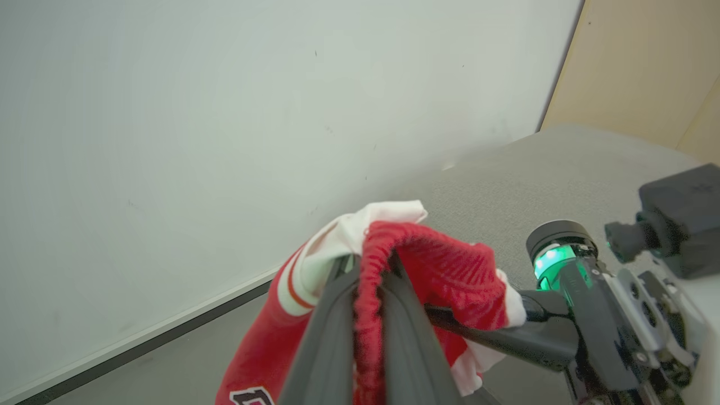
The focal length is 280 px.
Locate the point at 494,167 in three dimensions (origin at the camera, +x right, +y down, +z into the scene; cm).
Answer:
(33.4, -11.6, 68.6)

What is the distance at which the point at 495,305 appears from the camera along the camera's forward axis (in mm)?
117

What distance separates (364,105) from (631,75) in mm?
1323

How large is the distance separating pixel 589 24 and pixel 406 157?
119.1 centimetres

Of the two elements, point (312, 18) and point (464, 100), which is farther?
point (464, 100)

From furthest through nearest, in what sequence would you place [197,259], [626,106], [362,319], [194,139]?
[626,106]
[197,259]
[194,139]
[362,319]

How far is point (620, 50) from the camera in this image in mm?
1173

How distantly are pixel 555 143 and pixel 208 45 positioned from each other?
92.8 cm

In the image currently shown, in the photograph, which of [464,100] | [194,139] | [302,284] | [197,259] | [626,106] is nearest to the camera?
[302,284]

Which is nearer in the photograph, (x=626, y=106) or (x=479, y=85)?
(x=479, y=85)

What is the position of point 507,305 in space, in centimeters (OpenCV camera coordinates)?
(6.5, 4.1, 12.1)

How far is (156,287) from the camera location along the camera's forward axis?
23.49 inches

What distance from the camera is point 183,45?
1.470ft

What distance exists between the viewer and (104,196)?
0.467 m

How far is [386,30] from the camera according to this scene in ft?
2.208

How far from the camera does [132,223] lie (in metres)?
0.513

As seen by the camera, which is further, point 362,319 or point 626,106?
point 626,106

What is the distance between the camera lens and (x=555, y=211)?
1.720 feet

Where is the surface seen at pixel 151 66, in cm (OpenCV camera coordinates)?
(-33.9, -24.0, 43.4)

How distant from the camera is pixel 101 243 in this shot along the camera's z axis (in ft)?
1.620

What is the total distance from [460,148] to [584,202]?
63.4 centimetres

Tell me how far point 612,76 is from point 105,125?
1.853 meters

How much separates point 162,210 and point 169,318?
0.945ft
